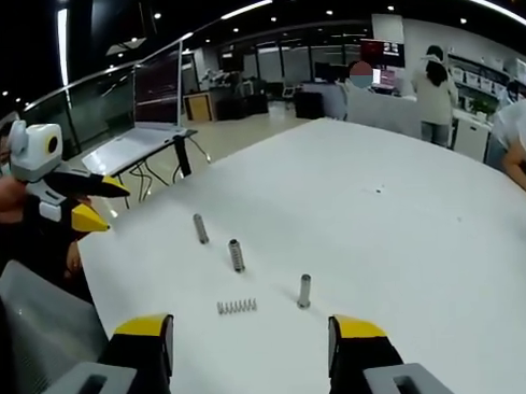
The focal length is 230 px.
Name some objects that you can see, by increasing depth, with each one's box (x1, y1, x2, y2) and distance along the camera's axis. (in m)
1. metal bolt: [297, 273, 311, 309], 0.266 m
2. metal spring: [217, 298, 257, 315], 0.292 m
3. metal spring: [228, 239, 245, 272], 0.311 m
4. metal spring: [194, 213, 209, 244], 0.391 m
5. computer monitor: [133, 45, 180, 124], 0.520 m
6. computer monitor: [360, 39, 406, 68], 2.081 m
7. computer monitor: [372, 69, 396, 89], 2.249 m
8. computer monitor: [314, 61, 332, 81], 4.229 m
9. computer monitor: [222, 52, 244, 72], 4.577 m
10. gray chair: [282, 85, 296, 110], 4.804 m

